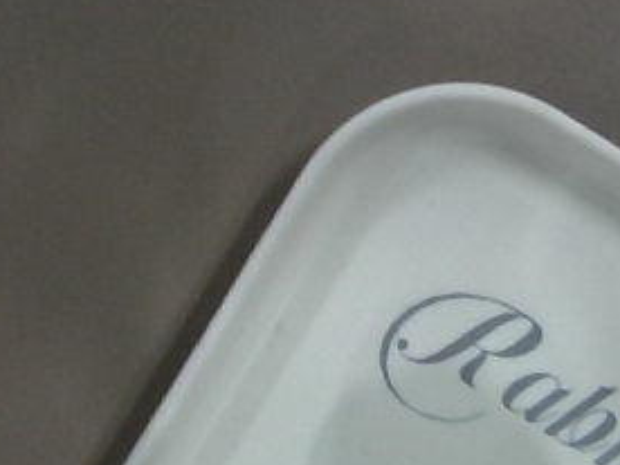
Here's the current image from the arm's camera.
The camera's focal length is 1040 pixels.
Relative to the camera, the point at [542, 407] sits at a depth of 8.0 inches.
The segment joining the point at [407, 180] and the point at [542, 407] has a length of 2.0 inches.
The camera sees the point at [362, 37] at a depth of 7.9 inches.
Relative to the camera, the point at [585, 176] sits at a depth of 7.7 inches.
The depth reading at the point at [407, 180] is 7.9 inches.
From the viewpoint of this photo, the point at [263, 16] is 8.0 inches away.
